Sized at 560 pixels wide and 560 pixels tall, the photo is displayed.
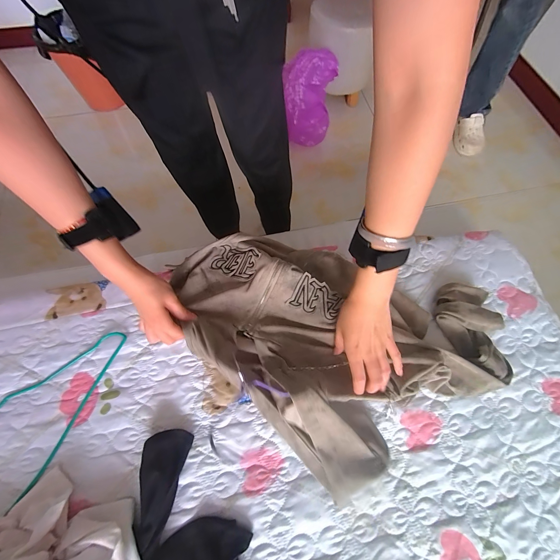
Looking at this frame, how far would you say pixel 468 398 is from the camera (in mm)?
419

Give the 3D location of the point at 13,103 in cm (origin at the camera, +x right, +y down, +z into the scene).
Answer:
(-23.9, -15.7, 23.8)

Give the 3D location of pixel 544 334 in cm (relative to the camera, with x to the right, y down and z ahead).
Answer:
(46.3, 9.6, 46.2)

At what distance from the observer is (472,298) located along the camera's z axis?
0.458 m

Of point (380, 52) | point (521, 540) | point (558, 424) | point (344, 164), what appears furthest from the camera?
point (344, 164)

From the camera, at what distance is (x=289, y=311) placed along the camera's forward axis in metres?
0.429

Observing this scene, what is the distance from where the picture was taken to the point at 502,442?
1.312ft

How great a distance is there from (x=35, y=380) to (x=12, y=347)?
0.074 metres

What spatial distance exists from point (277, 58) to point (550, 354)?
678 mm

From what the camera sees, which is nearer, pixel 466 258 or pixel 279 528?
pixel 279 528

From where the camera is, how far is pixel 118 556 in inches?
12.22

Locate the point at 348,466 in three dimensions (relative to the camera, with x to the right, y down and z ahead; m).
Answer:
(0.090, 0.247, 0.350)

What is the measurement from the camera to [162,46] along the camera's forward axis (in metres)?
0.400

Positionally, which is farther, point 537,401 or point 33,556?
point 537,401

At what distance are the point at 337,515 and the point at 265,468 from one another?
0.369 feet

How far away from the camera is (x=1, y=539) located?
12.80 inches

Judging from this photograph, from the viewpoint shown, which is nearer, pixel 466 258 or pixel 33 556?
pixel 33 556

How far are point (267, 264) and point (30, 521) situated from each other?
1.503ft

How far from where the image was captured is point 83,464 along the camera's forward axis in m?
0.375

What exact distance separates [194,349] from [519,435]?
50.6 centimetres

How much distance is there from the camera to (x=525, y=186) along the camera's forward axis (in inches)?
44.68

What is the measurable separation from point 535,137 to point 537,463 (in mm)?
1576

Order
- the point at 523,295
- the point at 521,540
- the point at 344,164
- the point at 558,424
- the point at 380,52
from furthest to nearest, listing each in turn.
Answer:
the point at 344,164 → the point at 523,295 → the point at 558,424 → the point at 521,540 → the point at 380,52
